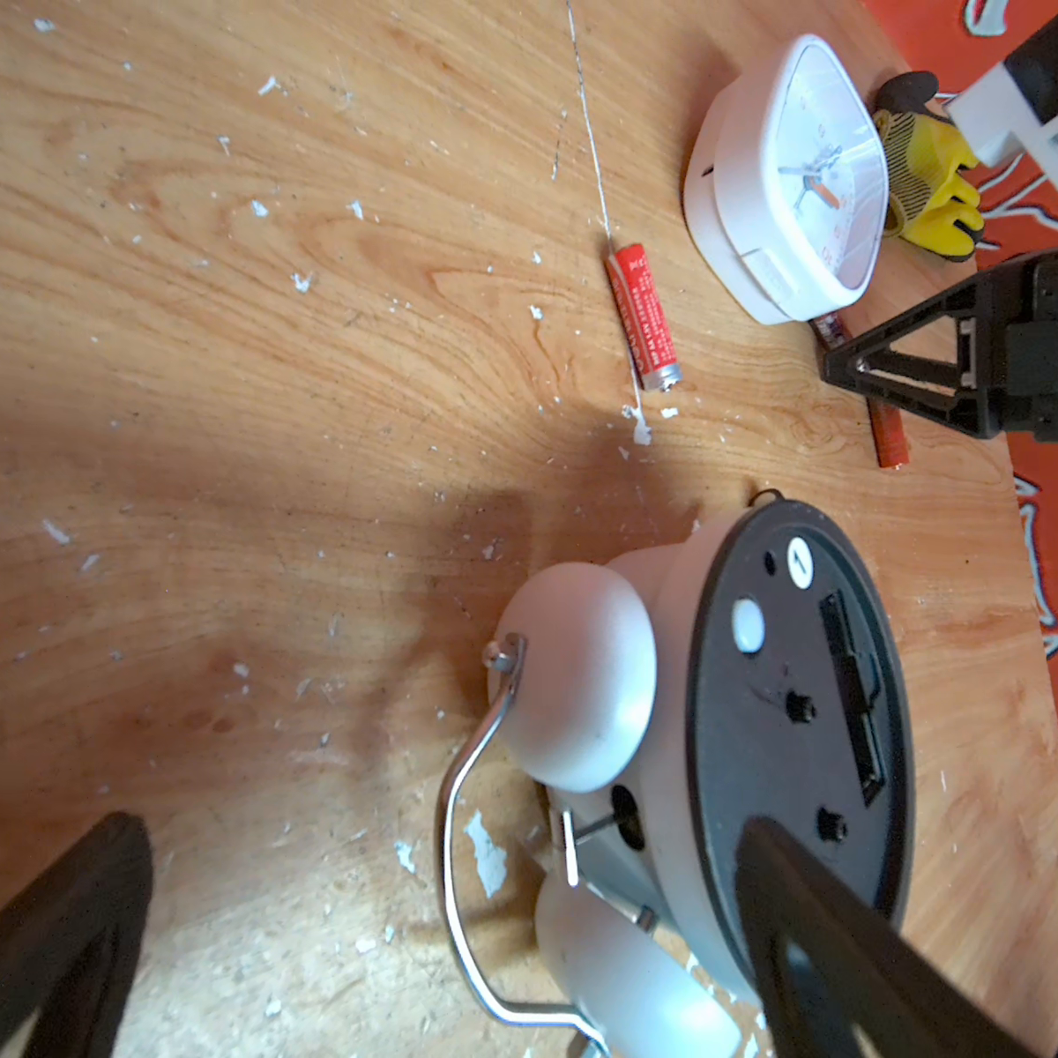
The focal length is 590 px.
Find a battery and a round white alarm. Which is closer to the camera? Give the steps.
Battery: at (626, 266), depth: about 20.9 cm
Round white alarm: at (785, 189), depth: about 24.1 cm
Comparison: 20.9 < 24.1
Closer: battery
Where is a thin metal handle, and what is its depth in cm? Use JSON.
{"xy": [526, 1016], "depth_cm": 12.6}
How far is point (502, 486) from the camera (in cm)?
17.3
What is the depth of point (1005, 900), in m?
0.369
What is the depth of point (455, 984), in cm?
14.1
